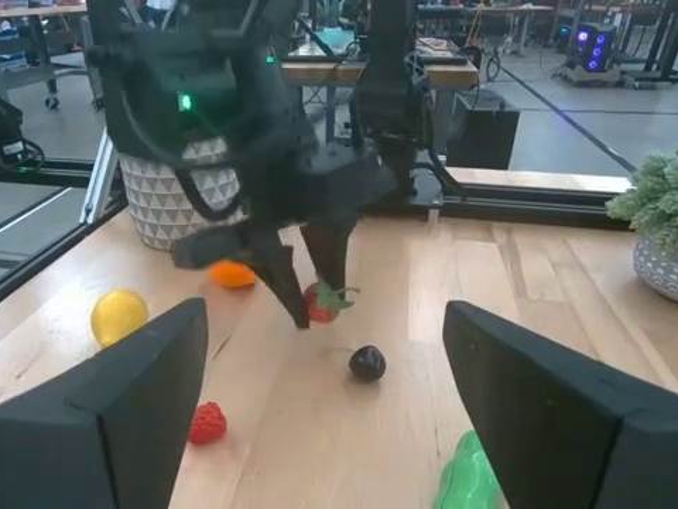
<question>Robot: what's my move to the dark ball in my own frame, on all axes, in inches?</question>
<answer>1.8 in to the right / 5.2 in down / 7.2 in forward</answer>
